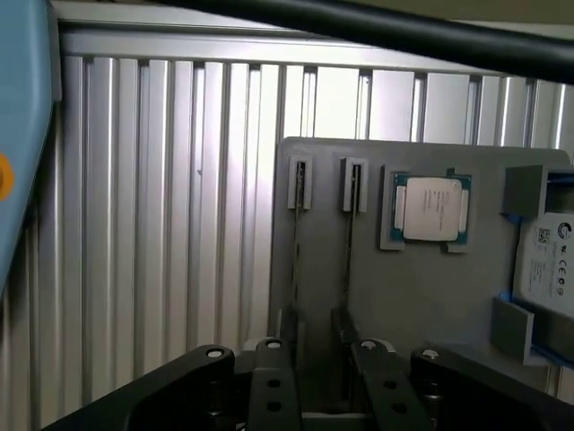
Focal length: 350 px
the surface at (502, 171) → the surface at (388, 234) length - 4 in
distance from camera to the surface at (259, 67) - 10 in
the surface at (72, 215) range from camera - 10 in
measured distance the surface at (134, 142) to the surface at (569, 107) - 13 in
